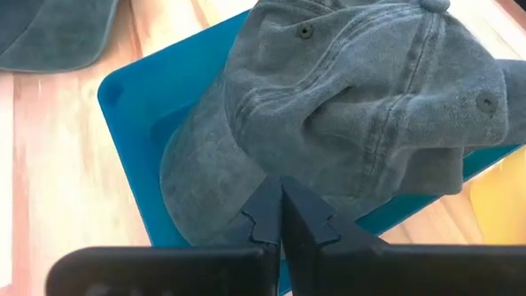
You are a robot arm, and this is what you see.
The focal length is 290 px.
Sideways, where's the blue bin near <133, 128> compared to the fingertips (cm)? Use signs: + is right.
-10.9
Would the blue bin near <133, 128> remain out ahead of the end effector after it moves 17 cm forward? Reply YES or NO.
NO
